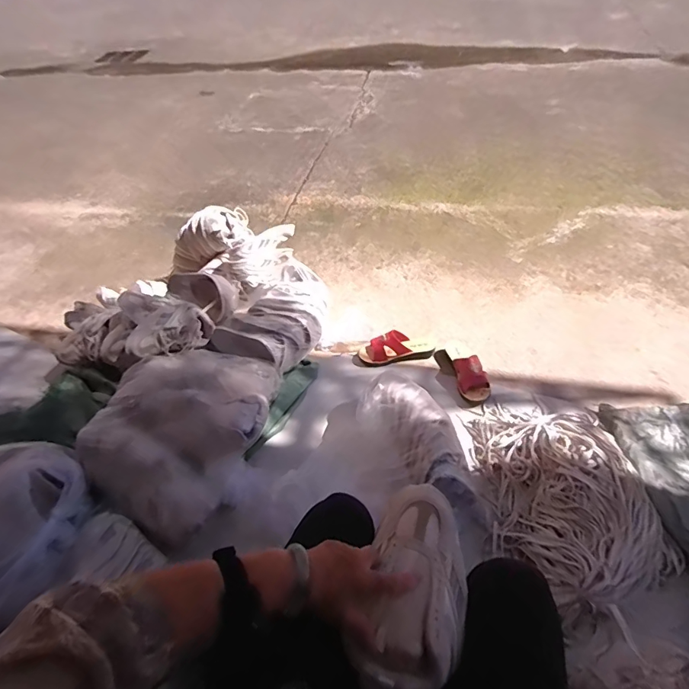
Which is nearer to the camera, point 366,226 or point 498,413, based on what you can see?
point 498,413

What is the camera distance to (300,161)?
256.0cm

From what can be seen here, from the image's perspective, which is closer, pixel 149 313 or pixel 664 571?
pixel 664 571

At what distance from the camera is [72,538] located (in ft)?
3.025

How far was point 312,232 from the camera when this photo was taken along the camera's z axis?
1.963 m

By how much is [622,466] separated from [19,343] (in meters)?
1.827

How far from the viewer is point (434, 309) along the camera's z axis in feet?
5.133

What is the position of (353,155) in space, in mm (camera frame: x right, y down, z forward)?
(51, -1104, 2611)

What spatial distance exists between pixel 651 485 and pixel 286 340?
953mm

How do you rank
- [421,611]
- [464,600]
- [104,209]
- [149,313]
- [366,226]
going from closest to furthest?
[421,611]
[464,600]
[149,313]
[366,226]
[104,209]

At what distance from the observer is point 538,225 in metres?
1.940

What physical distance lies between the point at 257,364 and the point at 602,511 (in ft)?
2.866

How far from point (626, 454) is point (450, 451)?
1.489 feet

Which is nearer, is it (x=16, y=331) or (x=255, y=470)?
(x=255, y=470)

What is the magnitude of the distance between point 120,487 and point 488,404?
930 millimetres

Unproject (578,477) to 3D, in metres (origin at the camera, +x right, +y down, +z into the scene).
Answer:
(0.515, 0.293, 0.983)

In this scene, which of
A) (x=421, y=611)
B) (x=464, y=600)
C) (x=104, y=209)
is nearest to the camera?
(x=421, y=611)

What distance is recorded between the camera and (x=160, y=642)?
14.09 inches

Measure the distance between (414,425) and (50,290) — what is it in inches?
61.28

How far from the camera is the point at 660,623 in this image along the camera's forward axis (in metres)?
0.844

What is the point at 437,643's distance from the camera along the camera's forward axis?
0.462 metres

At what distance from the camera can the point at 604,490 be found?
0.966m

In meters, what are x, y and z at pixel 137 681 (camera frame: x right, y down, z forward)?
(-0.154, 0.252, 0.333)
